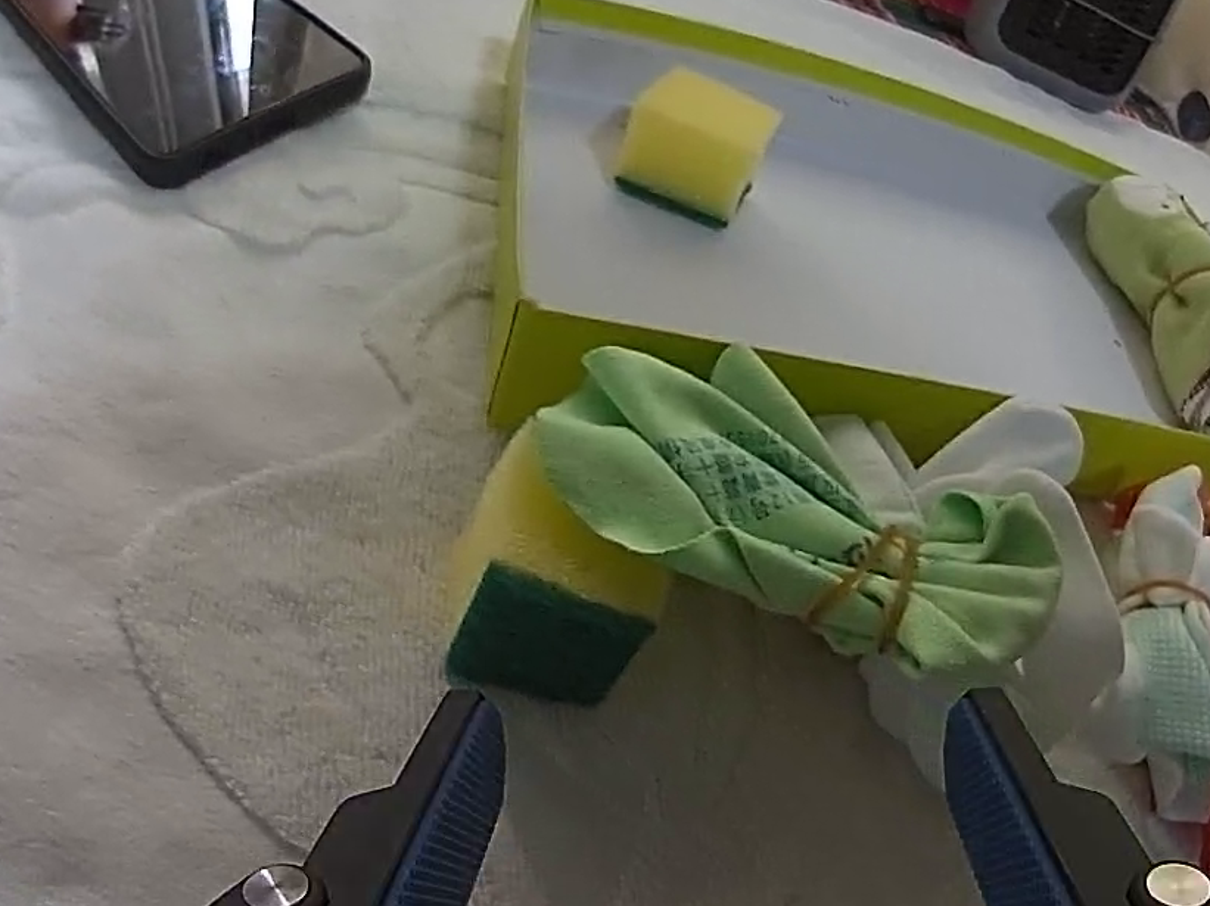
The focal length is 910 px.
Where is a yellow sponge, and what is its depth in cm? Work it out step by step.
Pixel: (693, 133)
Edges: (628, 116), (754, 174)
Size in the image = √((754 − 628)² + (174 − 116)²) = 139 px
True size ≈ 3.7 cm
Depth = focal length × true size ÷ size in the image = 910 × 3.7 ÷ 139 = 24.2 cm
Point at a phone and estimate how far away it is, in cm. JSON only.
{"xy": [186, 59], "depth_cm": 20.7}
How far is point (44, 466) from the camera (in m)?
0.139
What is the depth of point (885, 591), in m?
0.139
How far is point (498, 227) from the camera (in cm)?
20.6
